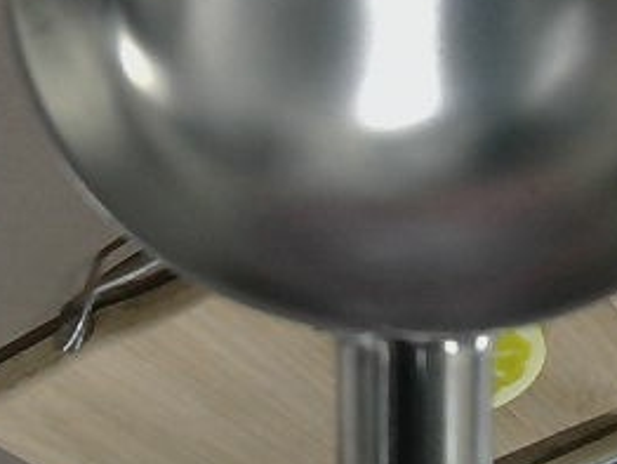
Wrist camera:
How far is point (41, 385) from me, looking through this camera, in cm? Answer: approximately 41.3 cm
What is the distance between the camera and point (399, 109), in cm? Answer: approximately 8.1 cm
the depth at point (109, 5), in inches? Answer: approximately 3.4 in
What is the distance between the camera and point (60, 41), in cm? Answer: approximately 9.2 cm
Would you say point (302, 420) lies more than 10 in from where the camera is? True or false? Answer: true
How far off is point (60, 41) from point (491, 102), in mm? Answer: approximately 37 mm
